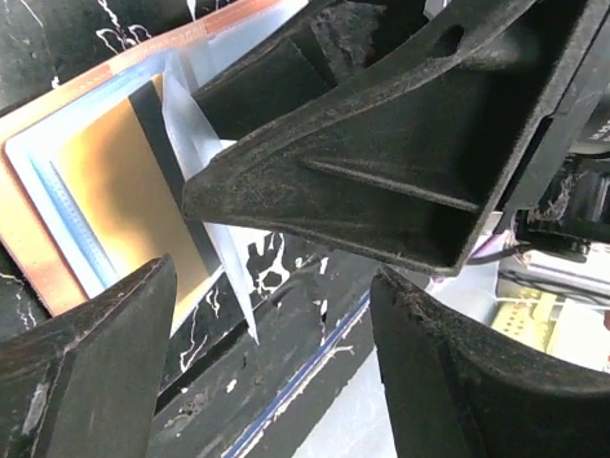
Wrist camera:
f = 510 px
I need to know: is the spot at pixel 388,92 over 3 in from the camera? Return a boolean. True
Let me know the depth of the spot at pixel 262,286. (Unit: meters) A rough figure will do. 0.27 m.
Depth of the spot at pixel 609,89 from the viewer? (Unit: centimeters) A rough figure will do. 14 cm.
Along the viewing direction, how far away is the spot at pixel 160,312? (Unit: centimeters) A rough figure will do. 13 cm.
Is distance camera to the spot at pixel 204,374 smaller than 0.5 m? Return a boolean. True
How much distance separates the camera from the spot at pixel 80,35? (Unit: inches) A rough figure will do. 6 in.
